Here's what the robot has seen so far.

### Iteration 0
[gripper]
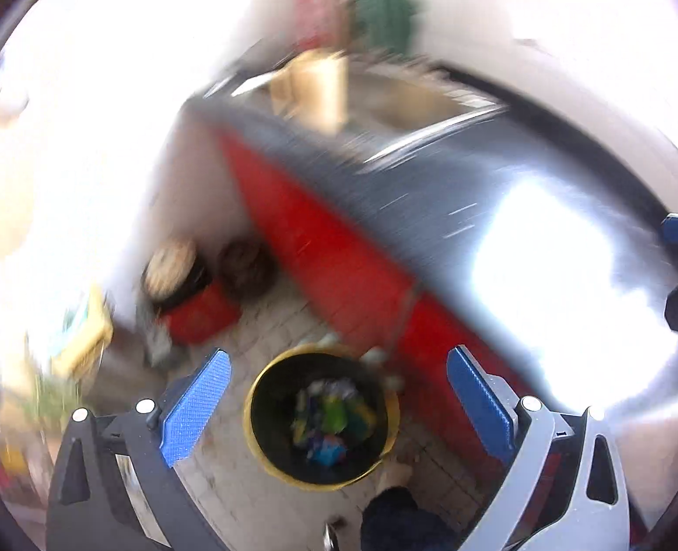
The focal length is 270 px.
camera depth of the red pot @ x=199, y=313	85.7 cm.
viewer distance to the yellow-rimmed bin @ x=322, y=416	54.1 cm.
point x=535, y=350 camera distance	16.0 cm.

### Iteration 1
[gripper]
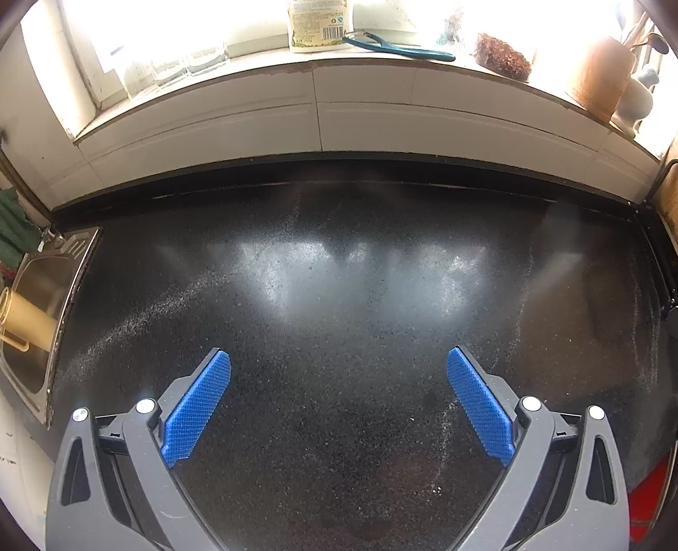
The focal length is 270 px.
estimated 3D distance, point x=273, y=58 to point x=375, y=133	16.2 cm.
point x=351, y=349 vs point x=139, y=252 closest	Point x=351, y=349.
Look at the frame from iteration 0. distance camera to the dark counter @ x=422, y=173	27.2 cm.
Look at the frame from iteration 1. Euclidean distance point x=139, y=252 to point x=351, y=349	33.7 cm.
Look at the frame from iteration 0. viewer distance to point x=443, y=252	21.5 cm.
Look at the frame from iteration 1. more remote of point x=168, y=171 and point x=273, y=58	Point x=168, y=171.
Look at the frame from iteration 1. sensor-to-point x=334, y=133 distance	30.7 cm.
